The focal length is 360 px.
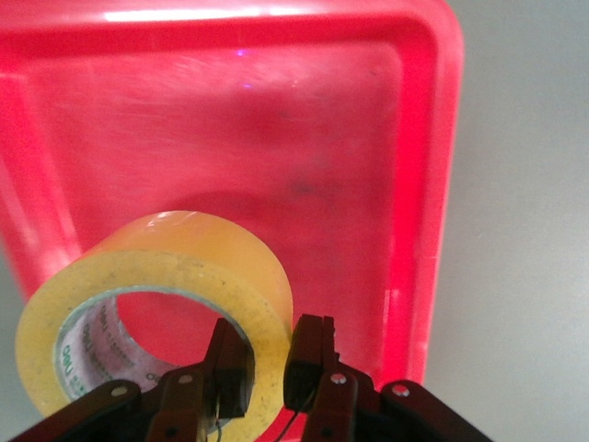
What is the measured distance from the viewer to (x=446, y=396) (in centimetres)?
33.4

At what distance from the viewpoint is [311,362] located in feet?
0.368

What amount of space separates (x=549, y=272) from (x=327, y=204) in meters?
0.200

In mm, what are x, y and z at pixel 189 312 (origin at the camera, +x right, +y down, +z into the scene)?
(-80, 67, 264)

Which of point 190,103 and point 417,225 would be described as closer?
point 190,103

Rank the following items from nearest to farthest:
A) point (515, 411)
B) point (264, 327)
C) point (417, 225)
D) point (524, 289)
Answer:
point (264, 327) → point (417, 225) → point (524, 289) → point (515, 411)

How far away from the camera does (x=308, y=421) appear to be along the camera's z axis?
84 millimetres

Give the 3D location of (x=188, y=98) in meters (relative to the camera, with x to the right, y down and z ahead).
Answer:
(-0.063, -0.072, 0.207)

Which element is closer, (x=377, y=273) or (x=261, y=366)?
(x=261, y=366)

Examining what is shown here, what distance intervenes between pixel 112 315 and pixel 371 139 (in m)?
0.180

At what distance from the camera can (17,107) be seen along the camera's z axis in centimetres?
19.3

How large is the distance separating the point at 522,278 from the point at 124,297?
1.016ft

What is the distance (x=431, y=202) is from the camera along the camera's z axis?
222 millimetres

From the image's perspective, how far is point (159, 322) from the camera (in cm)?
26.4

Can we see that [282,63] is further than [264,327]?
Yes

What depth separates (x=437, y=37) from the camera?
18.3 centimetres

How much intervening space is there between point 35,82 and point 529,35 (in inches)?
11.41

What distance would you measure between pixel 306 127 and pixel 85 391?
0.175 metres

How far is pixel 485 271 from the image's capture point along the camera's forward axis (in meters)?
0.282

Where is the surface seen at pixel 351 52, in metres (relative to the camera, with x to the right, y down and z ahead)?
(0.032, -0.099, 0.207)

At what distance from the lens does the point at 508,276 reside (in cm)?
28.7

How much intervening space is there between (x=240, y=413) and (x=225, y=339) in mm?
25

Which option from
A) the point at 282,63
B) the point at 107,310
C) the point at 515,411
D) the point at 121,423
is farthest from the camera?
the point at 515,411
